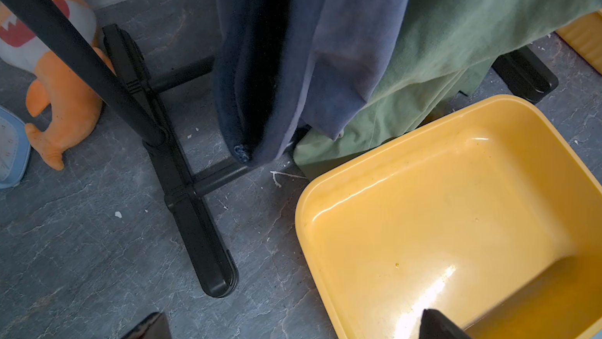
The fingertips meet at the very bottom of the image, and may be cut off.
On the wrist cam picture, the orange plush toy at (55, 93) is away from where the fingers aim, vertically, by 3.5 cm up.
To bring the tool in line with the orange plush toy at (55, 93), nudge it left.
